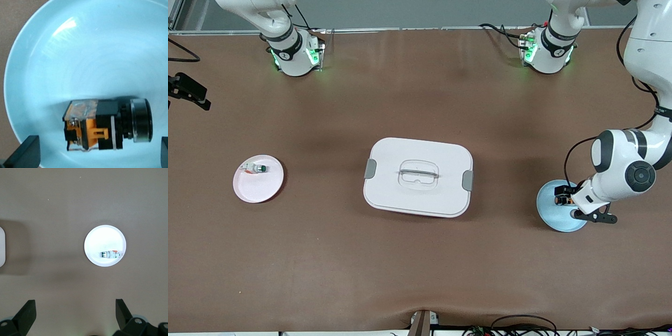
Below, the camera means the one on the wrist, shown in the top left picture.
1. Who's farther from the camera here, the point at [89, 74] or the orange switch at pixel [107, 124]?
Seen from the camera, of the point at [89, 74] and the orange switch at pixel [107, 124] the further one is the point at [89, 74].
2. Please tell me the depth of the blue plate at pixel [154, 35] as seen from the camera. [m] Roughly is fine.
Measured from the camera, the blue plate at pixel [154, 35] is 0.16 metres away.
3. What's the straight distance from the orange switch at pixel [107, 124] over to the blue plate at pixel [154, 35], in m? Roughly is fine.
The blue plate at pixel [154, 35] lies at a distance from the orange switch at pixel [107, 124] of about 0.08 metres.
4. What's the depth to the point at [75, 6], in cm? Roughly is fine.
The camera sees the point at [75, 6] at a depth of 15 centimetres.
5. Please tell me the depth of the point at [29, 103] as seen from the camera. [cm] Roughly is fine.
In camera coordinates, the point at [29, 103] has a depth of 19 centimetres.
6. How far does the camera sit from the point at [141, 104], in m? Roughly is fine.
From where the picture was taken, the point at [141, 104] is about 0.16 metres away.
